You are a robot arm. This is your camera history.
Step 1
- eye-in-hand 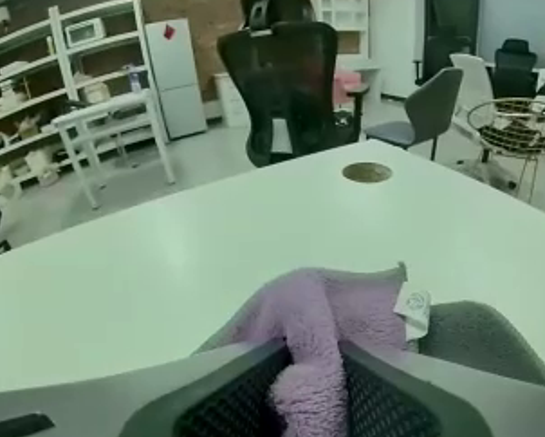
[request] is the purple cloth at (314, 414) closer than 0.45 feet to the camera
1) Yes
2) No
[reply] 1
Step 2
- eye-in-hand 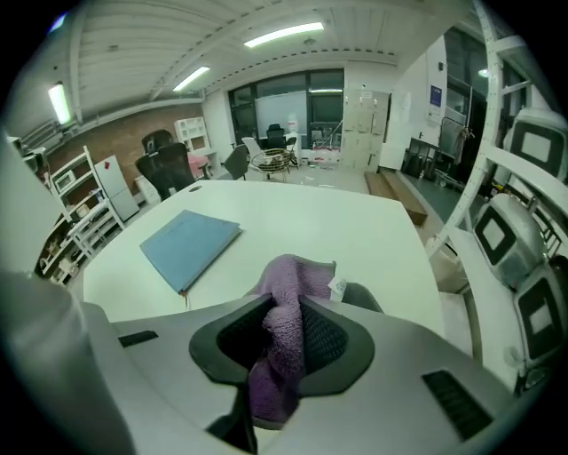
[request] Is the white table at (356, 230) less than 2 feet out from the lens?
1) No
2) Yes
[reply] 2
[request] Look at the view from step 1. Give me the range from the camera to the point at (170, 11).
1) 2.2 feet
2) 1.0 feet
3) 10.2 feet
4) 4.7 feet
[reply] 3
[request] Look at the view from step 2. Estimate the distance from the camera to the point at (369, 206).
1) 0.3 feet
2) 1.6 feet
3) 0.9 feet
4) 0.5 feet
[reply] 3
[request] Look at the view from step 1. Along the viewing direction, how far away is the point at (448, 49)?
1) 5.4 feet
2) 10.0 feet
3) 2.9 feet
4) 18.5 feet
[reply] 2
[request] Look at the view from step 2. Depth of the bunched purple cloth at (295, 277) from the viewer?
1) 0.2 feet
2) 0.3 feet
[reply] 2
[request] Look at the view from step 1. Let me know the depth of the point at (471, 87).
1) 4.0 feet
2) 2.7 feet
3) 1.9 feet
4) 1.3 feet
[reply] 1
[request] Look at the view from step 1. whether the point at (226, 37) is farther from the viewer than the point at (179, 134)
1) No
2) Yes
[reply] 1
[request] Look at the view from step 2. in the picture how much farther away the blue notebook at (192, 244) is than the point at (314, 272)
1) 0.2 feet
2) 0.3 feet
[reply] 2
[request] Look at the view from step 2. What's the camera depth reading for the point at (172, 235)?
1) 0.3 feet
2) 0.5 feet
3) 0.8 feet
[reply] 3
